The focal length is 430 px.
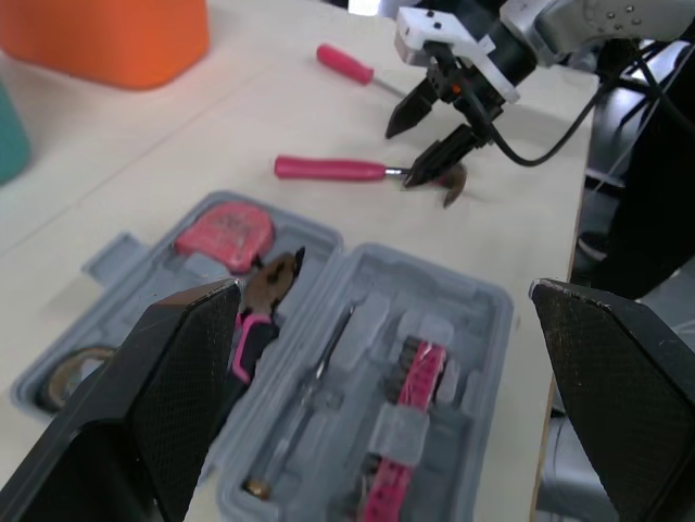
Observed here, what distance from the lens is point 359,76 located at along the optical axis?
516mm

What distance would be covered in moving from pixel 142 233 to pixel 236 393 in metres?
0.166

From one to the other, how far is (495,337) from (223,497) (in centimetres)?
18.4

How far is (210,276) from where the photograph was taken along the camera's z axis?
0.962ft

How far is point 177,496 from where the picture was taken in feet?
0.218

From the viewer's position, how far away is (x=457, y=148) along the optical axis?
0.364 m

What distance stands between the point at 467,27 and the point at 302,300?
0.243 meters

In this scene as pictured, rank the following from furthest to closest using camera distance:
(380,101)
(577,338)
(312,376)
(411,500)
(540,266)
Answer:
(380,101)
(540,266)
(312,376)
(411,500)
(577,338)

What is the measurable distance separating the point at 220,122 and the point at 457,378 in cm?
35.0

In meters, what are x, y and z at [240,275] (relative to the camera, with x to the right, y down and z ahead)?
(-0.076, 0.010, 0.300)

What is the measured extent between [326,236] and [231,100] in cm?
24.9

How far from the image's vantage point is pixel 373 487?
0.690 feet

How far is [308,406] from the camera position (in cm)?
24.2

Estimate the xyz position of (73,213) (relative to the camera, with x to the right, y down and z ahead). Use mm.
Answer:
(-223, -38, 344)

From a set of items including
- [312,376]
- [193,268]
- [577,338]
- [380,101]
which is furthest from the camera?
[380,101]

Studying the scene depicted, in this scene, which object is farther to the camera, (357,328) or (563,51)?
(563,51)

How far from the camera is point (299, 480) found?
0.714 feet

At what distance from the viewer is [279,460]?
0.725 feet

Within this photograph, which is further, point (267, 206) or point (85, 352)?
point (267, 206)

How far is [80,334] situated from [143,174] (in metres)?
0.176

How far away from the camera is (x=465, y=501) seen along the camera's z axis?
21.0 cm

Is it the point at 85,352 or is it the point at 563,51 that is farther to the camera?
the point at 563,51

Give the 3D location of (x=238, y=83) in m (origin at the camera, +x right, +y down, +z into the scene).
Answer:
(-0.131, -0.210, 0.505)
